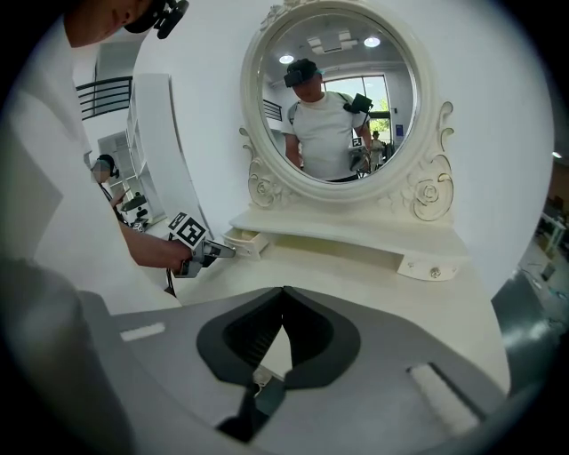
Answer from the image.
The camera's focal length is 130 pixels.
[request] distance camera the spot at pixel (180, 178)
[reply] ~84.8 centimeters
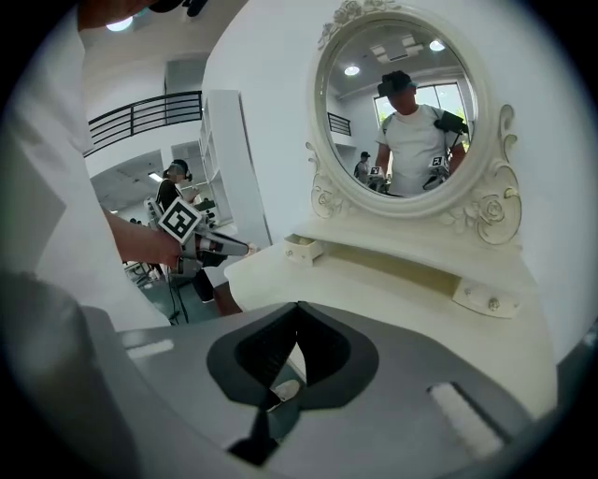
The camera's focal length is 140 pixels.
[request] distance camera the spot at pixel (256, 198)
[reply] ~118.4 centimeters
